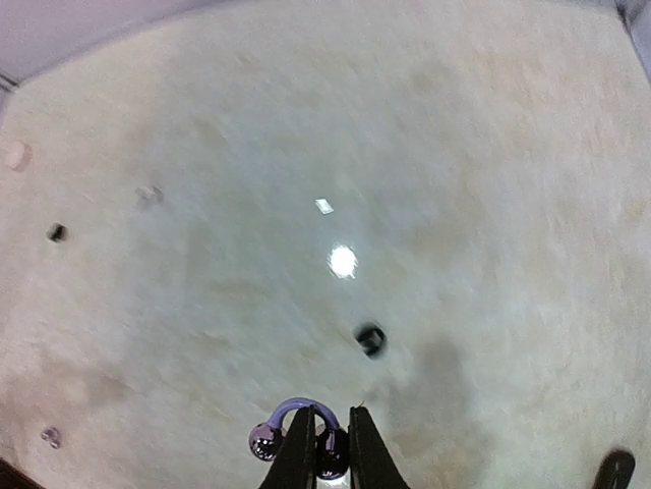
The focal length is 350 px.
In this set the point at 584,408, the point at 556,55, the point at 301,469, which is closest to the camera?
the point at 301,469

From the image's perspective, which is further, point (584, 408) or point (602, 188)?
point (602, 188)

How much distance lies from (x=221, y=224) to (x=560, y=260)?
1.062 feet

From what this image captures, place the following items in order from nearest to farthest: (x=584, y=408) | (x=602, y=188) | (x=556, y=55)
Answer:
(x=584, y=408)
(x=602, y=188)
(x=556, y=55)

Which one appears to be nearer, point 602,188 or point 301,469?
point 301,469

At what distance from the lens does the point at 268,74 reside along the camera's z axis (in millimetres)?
352

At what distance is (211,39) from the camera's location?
1.249 feet

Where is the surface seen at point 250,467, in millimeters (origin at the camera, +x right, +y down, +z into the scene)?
(-72, 212, 277)

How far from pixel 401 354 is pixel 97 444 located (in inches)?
14.63

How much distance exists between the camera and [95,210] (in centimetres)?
36.0

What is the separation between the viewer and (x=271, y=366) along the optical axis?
0.293 m

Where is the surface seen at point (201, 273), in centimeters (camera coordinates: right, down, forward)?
(-12.1, 2.9, 32.0)

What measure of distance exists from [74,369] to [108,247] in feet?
0.527

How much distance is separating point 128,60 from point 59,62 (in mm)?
238

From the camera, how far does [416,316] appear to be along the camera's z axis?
28.2 centimetres

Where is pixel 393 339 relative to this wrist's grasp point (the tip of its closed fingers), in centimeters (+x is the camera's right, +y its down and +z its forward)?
(5.4, 2.8, 18.8)

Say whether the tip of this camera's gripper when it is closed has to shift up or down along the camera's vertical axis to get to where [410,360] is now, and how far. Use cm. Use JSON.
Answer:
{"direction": "down", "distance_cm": 4.5}

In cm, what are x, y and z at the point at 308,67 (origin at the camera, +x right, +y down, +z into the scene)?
(-2.0, -19.1, 34.5)

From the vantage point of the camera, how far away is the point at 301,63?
13.70 inches

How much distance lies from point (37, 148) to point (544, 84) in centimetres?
71.9

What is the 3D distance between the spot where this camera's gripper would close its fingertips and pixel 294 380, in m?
0.208

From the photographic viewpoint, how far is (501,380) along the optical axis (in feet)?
0.848

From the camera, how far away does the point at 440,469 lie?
25.1 centimetres

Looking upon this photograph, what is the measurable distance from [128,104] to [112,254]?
7.92 inches

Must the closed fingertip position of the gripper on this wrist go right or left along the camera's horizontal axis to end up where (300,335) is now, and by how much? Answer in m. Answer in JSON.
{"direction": "left", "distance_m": 0.024}

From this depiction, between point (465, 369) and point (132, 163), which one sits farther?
point (132, 163)

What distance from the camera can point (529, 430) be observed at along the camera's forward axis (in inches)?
9.61
